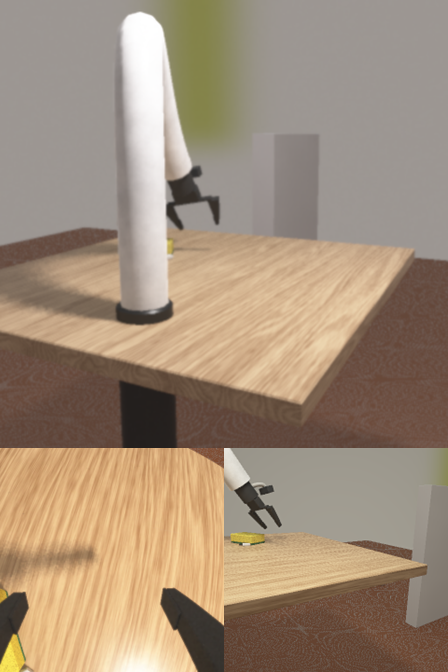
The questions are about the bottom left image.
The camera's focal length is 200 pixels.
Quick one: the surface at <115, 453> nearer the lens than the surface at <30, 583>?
No.
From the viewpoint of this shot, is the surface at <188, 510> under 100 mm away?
No.
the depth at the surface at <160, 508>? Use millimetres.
The surface at <160, 508> appears at a camera distance of 224 mm.
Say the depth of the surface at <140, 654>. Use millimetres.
The camera sees the surface at <140, 654> at a depth of 179 mm.
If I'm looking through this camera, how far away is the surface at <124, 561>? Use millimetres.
The surface at <124, 561> sits 196 mm from the camera.
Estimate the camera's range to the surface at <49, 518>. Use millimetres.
The z-distance from the camera to the surface at <49, 518> is 187 mm.
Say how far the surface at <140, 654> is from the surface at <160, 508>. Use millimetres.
The real-world distance between the surface at <140, 654> and the surface at <160, 508> is approximately 165 mm.
